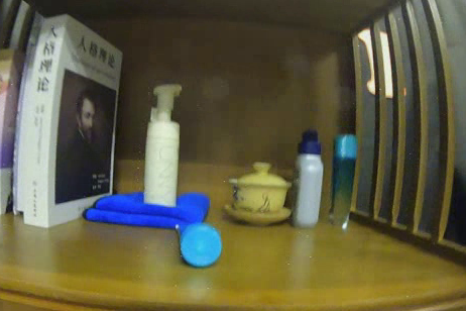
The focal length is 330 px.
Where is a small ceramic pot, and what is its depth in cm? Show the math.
Position in the image: (258, 187)
Endpoints: (233, 187), (288, 187)
Size in pixels = 288 - 233 = 55 px
True size: about 6.8 cm
Distance from the camera = focal length * true size / size in pixels = 330 * 6.8 / 55 = 40.8 cm
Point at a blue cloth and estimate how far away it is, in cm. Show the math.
Position in the image: (120, 207)
Endpoints: (89, 208), (207, 211)
Size in pixels = sqrt((207 - 89)^2 + (211 - 208)^2) = 118 px
True size: about 14.0 cm
Distance from the camera = focal length * true size / size in pixels = 330 * 14.0 / 118 = 39.2 cm
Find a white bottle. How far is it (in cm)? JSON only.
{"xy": [164, 129], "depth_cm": 40.2}
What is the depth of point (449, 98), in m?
0.248
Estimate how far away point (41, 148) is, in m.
0.312
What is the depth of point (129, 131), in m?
0.505
